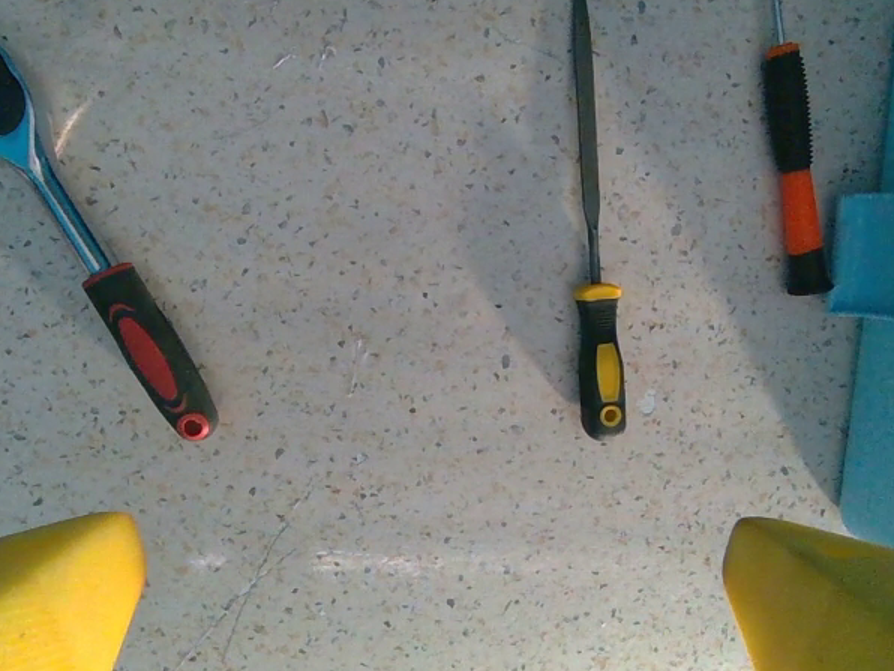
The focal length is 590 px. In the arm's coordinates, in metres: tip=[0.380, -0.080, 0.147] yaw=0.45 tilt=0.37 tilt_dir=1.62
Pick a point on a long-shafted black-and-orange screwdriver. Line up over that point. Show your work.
Long-shafted black-and-orange screwdriver: pixel (785, 72)
Spot straight below the gripper: (380, 377)
Gap right in the image ≈ 0.151 m
Gap up in the image ≈ 0.114 m
Image right, in the arm's axes = (cos(yaw), sin(yaw)) = (cos(0.45), sin(0.45)) = (0.900, 0.435)
Image up, in the arm's axes = (-sin(yaw), cos(yaw)) = (-0.435, 0.900)
Move = gap right · image right + gap up · image up = 0.151 · (0.900, 0.435) + 0.114 · (-0.435, 0.900) = (0.086, 0.168) m
Goal = tip + move = (0.380, -0.080) + (0.086, 0.168) = (0.466, 0.088) m
Length of the move = √(0.086² + 0.168²) = 0.189 m
Lined up already (within 0.02 m)? 0.189 ≥ 0.02, so no
